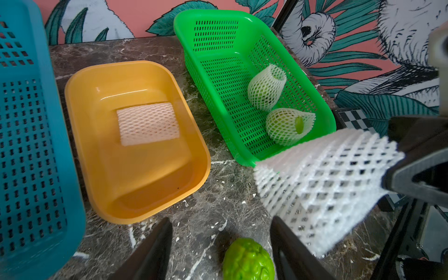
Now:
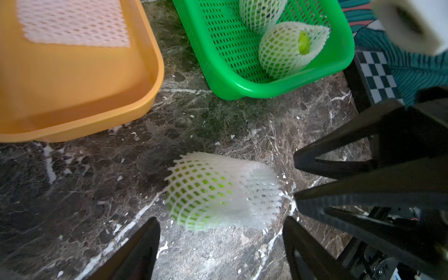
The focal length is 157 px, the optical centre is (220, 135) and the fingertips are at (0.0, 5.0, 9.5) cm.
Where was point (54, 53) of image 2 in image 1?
[135, 150]
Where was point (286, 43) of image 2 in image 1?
[287, 125]
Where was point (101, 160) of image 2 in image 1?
[164, 225]
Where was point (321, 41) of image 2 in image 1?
[311, 122]
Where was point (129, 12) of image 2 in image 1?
[179, 115]
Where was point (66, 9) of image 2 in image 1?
[145, 123]
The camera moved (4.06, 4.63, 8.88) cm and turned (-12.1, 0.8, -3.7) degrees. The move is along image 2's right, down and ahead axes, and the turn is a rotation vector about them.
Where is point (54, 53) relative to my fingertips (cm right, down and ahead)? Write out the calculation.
Same point in image 1: (135, 150)
Lens distortion: small
Without the rotation = (135, 150) rotated by (12.1, -0.8, 3.7) degrees = (132, 111)
Shift in x = 132 - 54 = 78 px
Pixels from centre = 132 - 220 = -88 px
Depth = (focal length × move right - pixels from centre × move ahead) / shift = (157 × 4.06 - (-88) × 8.88) / 78 = (637.42 - (-781.44)) / 78 = 1418.86 / 78 = 18.2 cm
Right of the camera ≈ -19.3 cm
Down from the camera ≈ -9.0 cm
From the fingertips = (right, down, depth) - fingertips = (-19.3, -9.0, 18.2) - (0.0, 5.0, 9.5) = (-19.3, -14.0, 8.7) cm
If I closed now, would that point be between the fingertips? no
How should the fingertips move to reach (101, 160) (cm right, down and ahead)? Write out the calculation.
Same point in image 1: (164, 225)
Lens distortion: small
Without the rotation = (164, 225) rotated by (12.1, -0.8, 3.7) degrees = (162, 182)
Shift in x = 162 - 101 = 61 px
Pixels from centre = 162 - 220 = -58 px
Depth = (focal length × move right - pixels from centre × move ahead) / shift = (157 × 4.06 - (-58) × 8.88) / 61 = (637.42 - (-515.04)) / 61 = 1152.46 / 61 = 18.9 cm
Right of the camera ≈ -14.3 cm
Down from the camera ≈ 2.8 cm
From the fingertips = (right, down, depth) - fingertips = (-14.3, 2.8, 18.9) - (0.0, 5.0, 9.5) = (-14.3, -2.2, 9.4) cm
If I closed now, would that point be between the fingertips? no
